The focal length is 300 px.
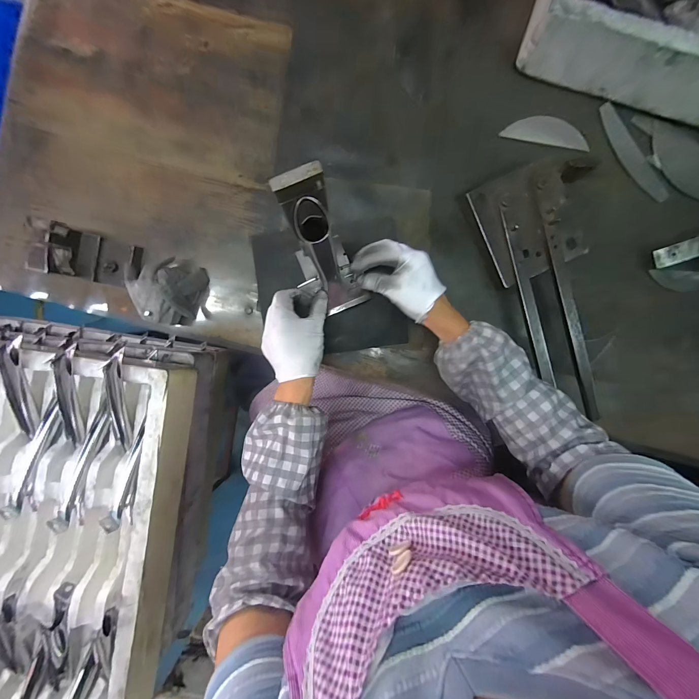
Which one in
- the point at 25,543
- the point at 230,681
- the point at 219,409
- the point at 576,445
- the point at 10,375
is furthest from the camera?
the point at 219,409

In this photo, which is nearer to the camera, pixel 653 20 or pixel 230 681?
pixel 230 681

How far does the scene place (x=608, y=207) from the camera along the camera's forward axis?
16.49 inches

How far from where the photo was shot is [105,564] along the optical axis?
0.45 meters

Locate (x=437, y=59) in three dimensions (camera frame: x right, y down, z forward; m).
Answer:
(0.118, -0.389, 0.408)

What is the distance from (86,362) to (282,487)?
339 mm

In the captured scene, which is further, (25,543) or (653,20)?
(25,543)

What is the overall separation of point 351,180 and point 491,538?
440mm

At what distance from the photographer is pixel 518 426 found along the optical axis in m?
0.37

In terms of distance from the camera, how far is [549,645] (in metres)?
0.17

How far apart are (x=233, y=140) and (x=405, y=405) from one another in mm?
475

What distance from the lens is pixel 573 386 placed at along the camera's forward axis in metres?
0.45

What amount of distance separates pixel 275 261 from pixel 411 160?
0.24m

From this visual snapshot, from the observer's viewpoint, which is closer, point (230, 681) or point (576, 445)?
point (230, 681)

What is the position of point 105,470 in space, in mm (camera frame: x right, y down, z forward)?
(-346, 172, 432)

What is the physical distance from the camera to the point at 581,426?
34.9cm

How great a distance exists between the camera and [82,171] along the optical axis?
433 mm

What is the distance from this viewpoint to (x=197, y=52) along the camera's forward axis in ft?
1.39

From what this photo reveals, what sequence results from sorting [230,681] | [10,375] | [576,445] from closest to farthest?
1. [230,681]
2. [576,445]
3. [10,375]

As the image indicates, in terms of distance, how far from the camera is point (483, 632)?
18.8 centimetres

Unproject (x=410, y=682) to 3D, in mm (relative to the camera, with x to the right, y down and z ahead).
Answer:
(36, 198, 181)

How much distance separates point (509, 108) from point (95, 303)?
664mm

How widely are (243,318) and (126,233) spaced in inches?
8.17
